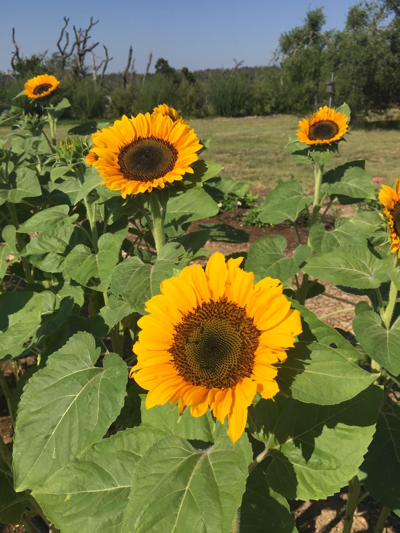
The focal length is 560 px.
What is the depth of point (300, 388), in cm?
44.2
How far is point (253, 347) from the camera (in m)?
0.440
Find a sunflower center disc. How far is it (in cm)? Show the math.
Location: (215, 345)
Edge pixels: (188, 381), (242, 308)
Size in pixels = sqrt((242 - 188)**2 + (381 - 308)**2) = 91 px
Physical size ~ 7.3 cm
Depth = focal length * physical size / size in pixels = 560 * 7.3 / 91 = 44.9 cm
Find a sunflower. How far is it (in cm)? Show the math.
Location: (214, 341)
Edge pixels: (149, 407), (270, 278)
Size in pixels = sqrt((270 - 149)**2 + (407 - 278)**2) = 177 px
Physical size ~ 14.2 cm
Depth = focal length * physical size / size in pixels = 560 * 14.2 / 177 = 44.9 cm
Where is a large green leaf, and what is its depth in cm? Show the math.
Location: (66, 409)
Edge pixels: (16, 489), (99, 349)
Size in pixels = sqrt((99 - 16)**2 + (489 - 349)**2) = 163 px
Physical size ~ 17.2 cm
Depth = focal length * physical size / size in pixels = 560 * 17.2 / 163 = 59.1 cm
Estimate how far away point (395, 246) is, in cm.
63.9
